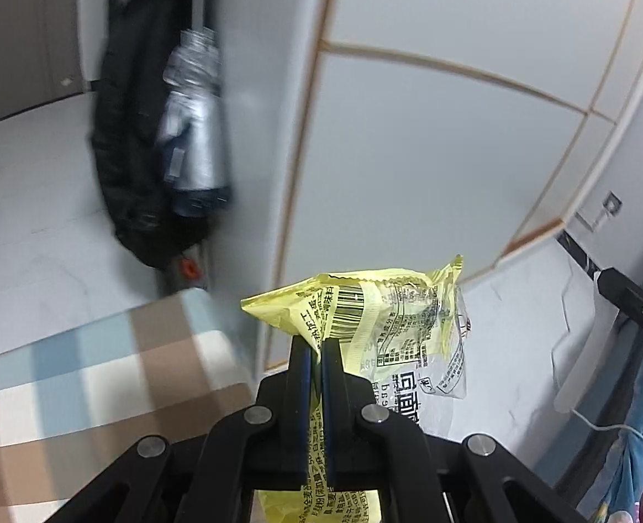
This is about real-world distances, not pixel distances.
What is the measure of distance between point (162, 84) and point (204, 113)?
6.6 centimetres

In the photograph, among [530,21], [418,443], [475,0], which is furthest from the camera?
[530,21]

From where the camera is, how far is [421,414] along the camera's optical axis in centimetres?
13.7

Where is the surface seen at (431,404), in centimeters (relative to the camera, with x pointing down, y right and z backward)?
(6.5, 5.1, -14.0)

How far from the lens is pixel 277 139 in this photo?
0.918 ft

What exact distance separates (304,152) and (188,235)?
0.284m

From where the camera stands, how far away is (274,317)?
0.120 metres

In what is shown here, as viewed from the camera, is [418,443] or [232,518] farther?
[418,443]

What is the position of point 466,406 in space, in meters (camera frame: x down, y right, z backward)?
(0.369, 0.374, -0.761)

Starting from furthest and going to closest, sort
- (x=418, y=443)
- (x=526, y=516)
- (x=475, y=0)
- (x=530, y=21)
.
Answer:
(x=530, y=21) > (x=475, y=0) > (x=418, y=443) > (x=526, y=516)

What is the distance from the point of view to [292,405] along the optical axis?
0.082m

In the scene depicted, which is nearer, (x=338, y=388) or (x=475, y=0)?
(x=338, y=388)

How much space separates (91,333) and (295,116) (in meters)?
0.297

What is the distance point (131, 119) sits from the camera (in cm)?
34.1

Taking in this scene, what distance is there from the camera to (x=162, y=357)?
0.299 meters

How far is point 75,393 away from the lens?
0.819ft

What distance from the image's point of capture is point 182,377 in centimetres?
29.1

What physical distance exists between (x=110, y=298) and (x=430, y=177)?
2.719 ft

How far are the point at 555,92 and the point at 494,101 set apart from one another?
213 mm

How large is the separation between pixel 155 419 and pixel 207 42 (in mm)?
402

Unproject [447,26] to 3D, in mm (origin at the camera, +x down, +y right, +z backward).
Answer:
(-228, 124, -257)

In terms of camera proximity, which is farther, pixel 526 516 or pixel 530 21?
pixel 530 21

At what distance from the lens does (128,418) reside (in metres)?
0.252
